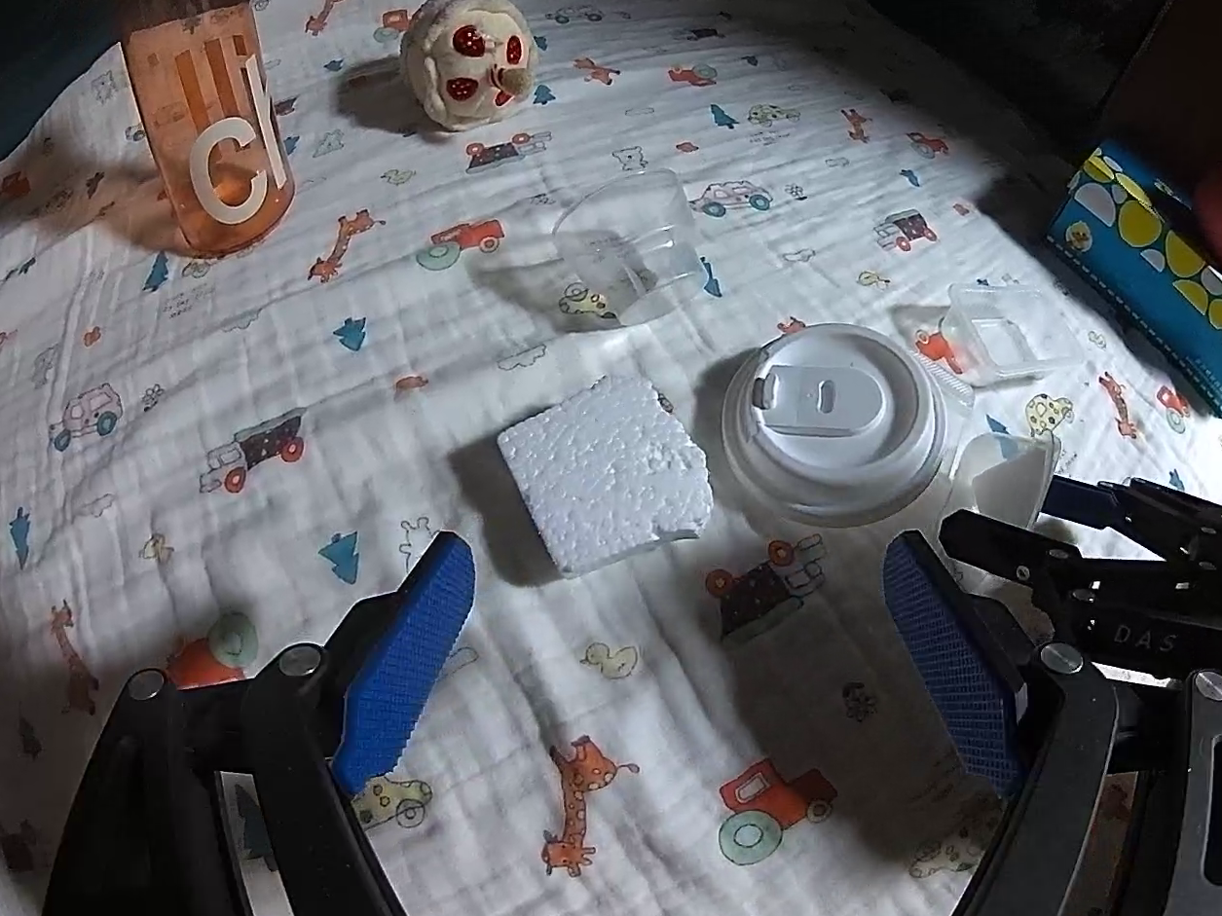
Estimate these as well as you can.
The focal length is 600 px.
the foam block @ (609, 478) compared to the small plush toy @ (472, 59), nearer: foam block
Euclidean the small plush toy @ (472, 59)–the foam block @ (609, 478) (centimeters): 25
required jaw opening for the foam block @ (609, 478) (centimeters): 6
